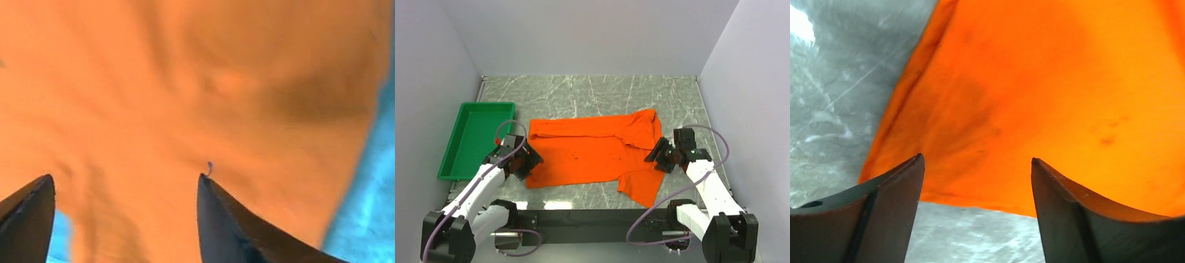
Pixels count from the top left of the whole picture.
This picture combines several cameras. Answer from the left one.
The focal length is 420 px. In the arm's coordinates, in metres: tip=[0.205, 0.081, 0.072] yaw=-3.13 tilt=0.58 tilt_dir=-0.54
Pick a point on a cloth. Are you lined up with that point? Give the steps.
Cloth: pixel (109, 40)
Spot straight below the gripper: (195, 107)
Gap right in the picture ≈ -0.045 m
Gap up in the picture ≈ 0.025 m
Picture right, in the arm's axes = (cos(yaw), sin(yaw)) = (cos(-3.13), sin(-3.13)) = (-1.000, -0.012)
Picture up, in the arm's axes = (-sin(yaw), cos(yaw)) = (0.012, -1.000)
Move = gap right * picture right + gap up * picture up = -0.045 * (-1.000, -0.012) + 0.025 * (0.012, -1.000) = (0.045, -0.024) m
Goal = tip + move = (0.205, 0.081) + (0.045, -0.024) = (0.250, 0.057) m
Length of the move = sqrt(0.045^2 + (-0.024)^2) = 0.051 m
Lined up (within 0.02 m)? 0.051 >= 0.02, so no
